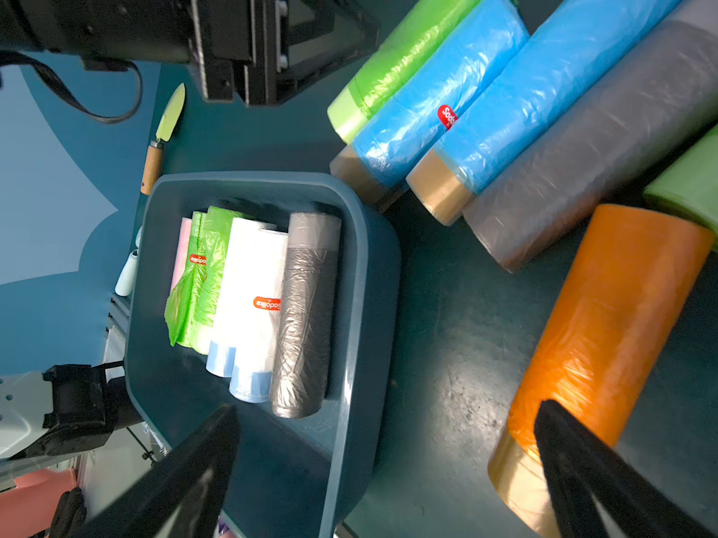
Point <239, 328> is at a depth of 0.294 m.
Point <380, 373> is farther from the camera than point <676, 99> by 0.100 m.
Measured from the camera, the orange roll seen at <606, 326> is 0.131 m away.
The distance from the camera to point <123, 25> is 0.144 m.
